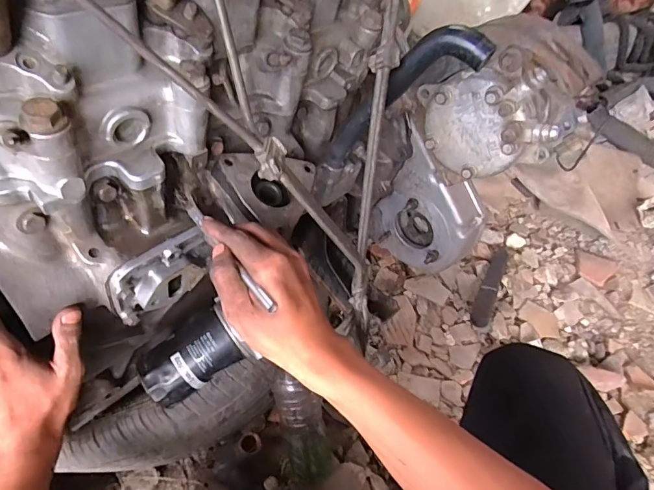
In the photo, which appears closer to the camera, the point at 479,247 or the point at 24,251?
the point at 24,251

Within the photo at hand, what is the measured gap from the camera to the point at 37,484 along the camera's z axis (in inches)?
12.89

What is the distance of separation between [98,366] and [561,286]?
898mm

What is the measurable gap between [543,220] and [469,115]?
28.28 inches

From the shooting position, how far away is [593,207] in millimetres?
1006

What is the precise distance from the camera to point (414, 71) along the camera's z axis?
0.373m

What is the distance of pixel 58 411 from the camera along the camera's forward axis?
36.2 cm

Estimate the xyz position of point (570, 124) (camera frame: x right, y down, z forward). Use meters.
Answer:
(0.291, -0.145, 0.510)

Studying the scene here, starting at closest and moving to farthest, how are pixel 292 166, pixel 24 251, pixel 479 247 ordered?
pixel 24 251 → pixel 292 166 → pixel 479 247

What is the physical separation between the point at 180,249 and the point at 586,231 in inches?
39.16

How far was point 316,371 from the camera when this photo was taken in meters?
0.322

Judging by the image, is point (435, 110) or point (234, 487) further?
point (234, 487)

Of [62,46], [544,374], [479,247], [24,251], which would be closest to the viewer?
[62,46]

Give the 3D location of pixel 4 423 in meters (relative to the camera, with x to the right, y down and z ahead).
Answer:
(-0.257, 0.142, 0.339)

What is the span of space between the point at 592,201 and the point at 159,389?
3.322ft

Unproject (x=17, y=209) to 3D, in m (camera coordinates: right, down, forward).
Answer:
(-0.221, -0.025, 0.304)

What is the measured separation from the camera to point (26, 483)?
1.052ft

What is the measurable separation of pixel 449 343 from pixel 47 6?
79.7 centimetres

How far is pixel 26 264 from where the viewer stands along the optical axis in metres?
0.332

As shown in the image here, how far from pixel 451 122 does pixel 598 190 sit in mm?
767

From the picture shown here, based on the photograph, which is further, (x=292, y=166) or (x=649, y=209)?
(x=649, y=209)

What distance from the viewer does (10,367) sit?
34.3cm

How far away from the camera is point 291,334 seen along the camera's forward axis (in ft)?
1.047
